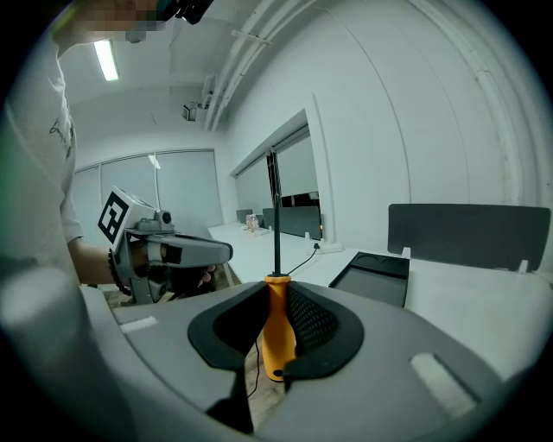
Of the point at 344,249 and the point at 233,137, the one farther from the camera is the point at 233,137.
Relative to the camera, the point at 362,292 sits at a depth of 0.292 metres.
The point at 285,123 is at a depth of 1.036 metres.
